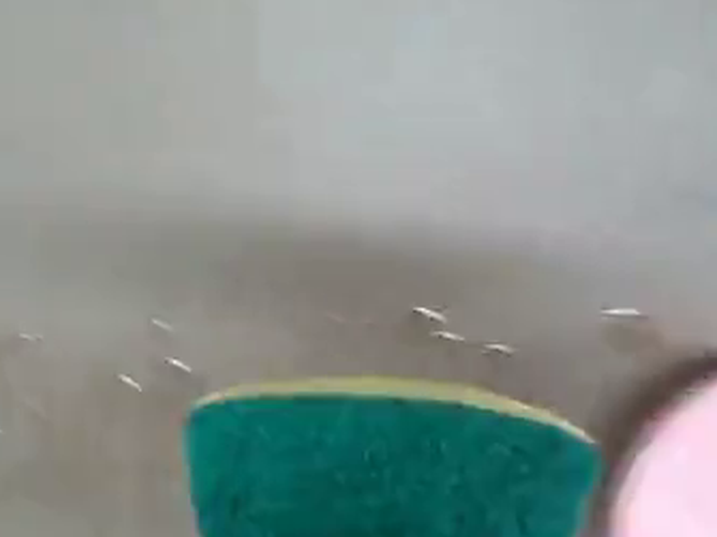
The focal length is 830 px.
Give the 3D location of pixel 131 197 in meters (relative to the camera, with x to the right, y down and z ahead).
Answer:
(-0.088, -0.027, 0.338)

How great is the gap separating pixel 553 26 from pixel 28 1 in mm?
196

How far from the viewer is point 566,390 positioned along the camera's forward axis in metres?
0.33

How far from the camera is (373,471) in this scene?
118 millimetres

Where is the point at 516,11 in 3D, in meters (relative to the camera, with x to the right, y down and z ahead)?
(0.060, -0.096, 0.319)

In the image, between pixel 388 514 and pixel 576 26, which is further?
pixel 576 26

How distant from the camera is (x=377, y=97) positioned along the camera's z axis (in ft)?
1.07

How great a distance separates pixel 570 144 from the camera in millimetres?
323

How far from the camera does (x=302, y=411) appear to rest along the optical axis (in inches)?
4.75

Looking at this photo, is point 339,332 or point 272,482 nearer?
point 272,482

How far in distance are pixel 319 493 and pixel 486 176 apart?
22.7 cm

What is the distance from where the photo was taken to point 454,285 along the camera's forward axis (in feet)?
1.09

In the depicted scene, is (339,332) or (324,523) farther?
(339,332)

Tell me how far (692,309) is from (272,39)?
19.6 cm

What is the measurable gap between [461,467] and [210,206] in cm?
23.5

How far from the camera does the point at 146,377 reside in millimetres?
346

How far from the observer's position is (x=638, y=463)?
28.5cm

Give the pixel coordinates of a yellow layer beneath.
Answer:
(388, 390)
